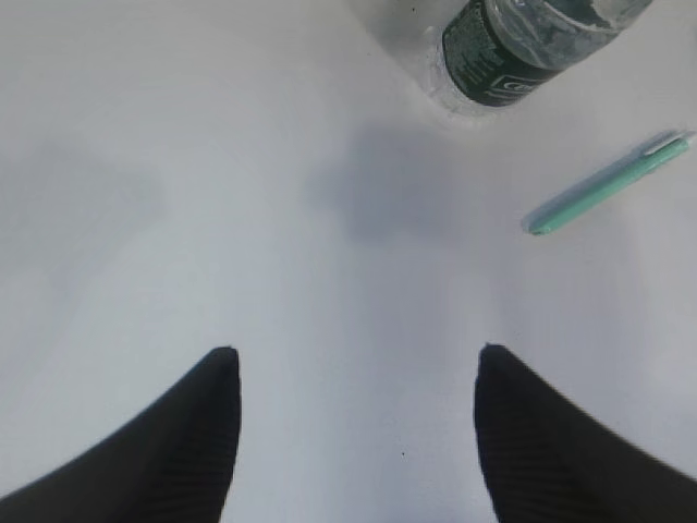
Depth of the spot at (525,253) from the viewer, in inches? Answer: 12.9 in
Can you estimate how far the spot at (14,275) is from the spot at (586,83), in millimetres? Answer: 347 mm
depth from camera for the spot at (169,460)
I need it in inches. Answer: 3.1 in
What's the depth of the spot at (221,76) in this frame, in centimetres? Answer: 29.9 cm
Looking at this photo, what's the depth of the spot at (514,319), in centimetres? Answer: 32.2 cm
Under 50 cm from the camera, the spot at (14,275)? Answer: yes
